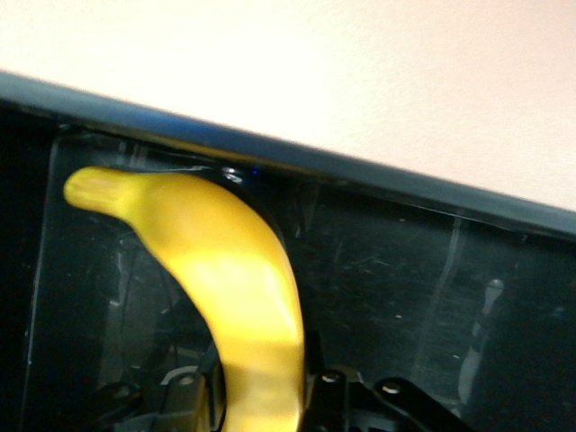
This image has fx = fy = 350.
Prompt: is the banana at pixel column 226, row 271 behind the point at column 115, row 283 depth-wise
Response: No

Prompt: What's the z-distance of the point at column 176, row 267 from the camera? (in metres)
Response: 0.122 m

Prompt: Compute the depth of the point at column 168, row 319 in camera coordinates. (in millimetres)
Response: 166 mm

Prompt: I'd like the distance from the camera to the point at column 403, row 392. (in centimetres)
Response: 10.5 cm

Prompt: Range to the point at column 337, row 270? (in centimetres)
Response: 16.8 cm

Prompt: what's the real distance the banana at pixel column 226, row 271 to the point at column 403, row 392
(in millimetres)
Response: 68 mm

